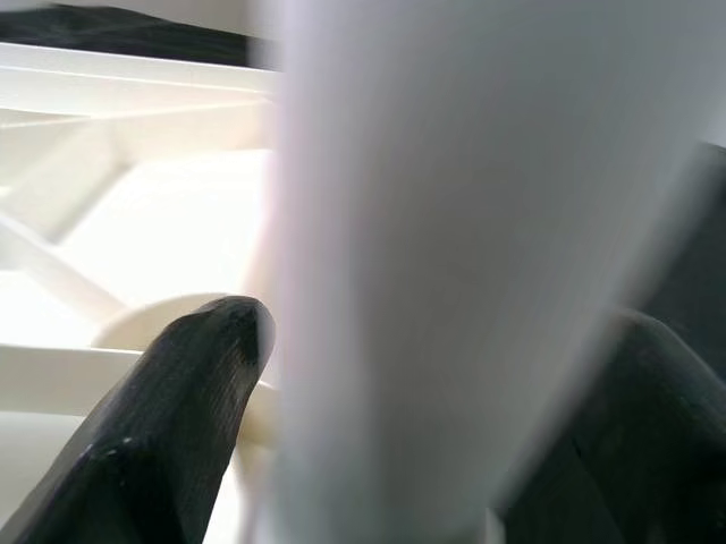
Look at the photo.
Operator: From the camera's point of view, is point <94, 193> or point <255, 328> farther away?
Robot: point <94, 193>
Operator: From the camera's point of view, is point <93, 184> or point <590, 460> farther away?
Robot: point <93, 184>
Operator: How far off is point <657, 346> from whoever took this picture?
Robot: 6.8 cm
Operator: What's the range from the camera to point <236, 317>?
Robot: 7.9 cm
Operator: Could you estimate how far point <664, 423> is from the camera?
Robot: 6.8 cm
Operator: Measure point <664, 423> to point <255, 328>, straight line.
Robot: 6.6 cm
